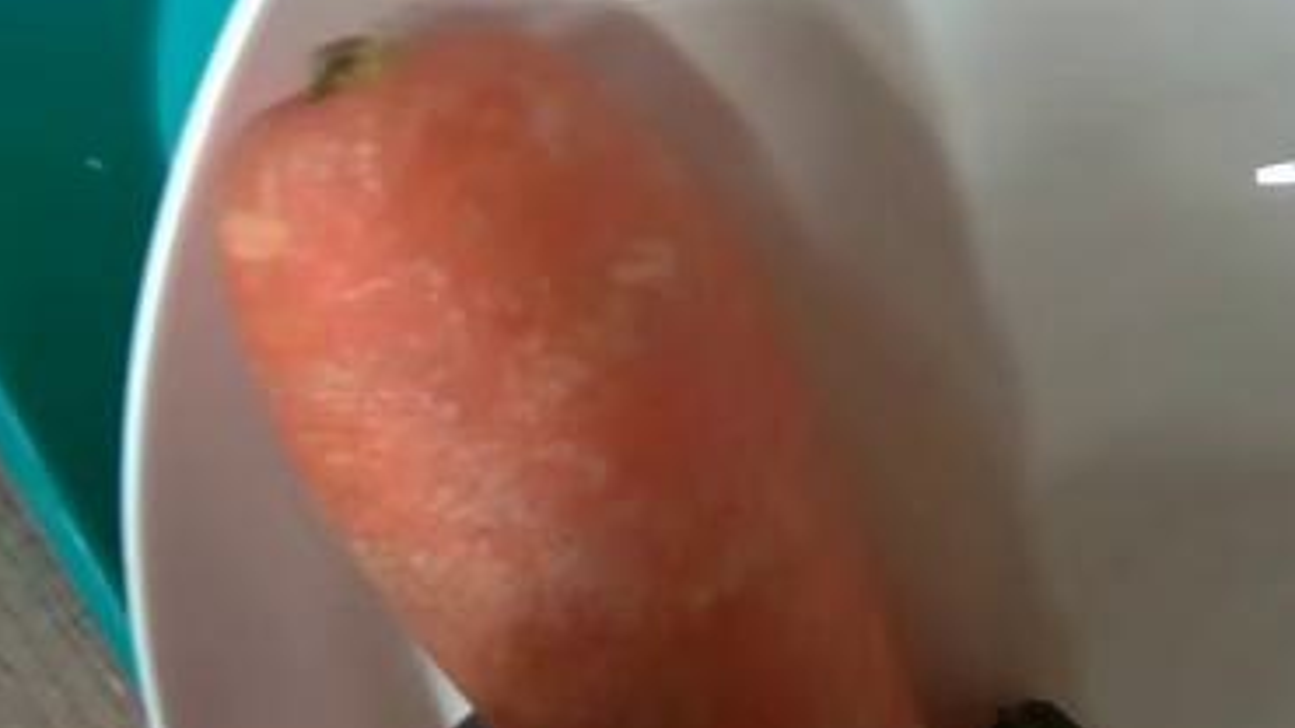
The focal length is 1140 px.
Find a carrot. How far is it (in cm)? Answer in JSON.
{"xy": [519, 351], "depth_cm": 5.9}
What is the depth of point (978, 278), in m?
0.086
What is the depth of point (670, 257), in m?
0.064
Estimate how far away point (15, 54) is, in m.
0.094
